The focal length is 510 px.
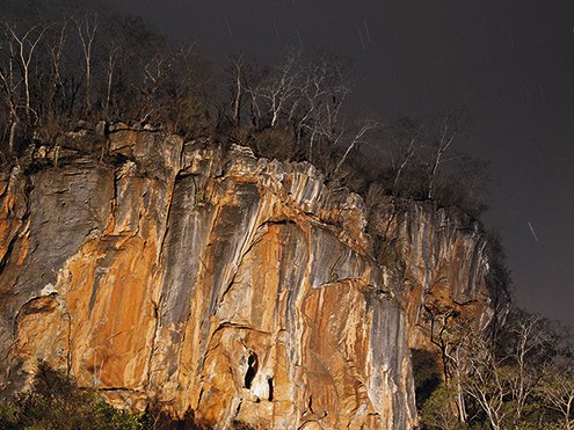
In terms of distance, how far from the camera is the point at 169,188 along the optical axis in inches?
997

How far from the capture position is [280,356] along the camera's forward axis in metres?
27.3

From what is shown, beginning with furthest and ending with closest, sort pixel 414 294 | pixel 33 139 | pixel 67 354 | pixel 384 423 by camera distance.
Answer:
pixel 414 294
pixel 384 423
pixel 33 139
pixel 67 354

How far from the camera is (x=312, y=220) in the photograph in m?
30.3

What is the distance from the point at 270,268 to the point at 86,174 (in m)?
10.9

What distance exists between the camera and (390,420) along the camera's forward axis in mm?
30117

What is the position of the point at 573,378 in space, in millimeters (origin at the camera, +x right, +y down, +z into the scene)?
(16912, 9795, 31581)

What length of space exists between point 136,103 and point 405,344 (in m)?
22.4

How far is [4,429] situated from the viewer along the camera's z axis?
16853 millimetres

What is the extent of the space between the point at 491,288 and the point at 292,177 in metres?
24.2

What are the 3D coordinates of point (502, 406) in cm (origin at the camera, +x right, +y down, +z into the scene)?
(1423, 1280, 3484)

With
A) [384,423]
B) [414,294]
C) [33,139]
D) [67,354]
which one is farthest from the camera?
[414,294]

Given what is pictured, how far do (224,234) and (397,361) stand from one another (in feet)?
46.1

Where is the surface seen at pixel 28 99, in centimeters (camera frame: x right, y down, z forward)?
(-1323, -590, 2514)

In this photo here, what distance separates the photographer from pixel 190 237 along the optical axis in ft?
81.7

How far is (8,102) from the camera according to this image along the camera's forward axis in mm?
24713

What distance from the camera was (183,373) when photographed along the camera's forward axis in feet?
78.6

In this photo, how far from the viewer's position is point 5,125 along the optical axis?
87.7 feet

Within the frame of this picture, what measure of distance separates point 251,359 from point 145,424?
670 centimetres

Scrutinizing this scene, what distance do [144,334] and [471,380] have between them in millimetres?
25427

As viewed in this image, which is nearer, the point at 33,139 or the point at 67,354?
the point at 67,354

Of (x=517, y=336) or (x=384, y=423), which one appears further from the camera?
(x=517, y=336)

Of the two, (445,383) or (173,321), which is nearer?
(173,321)
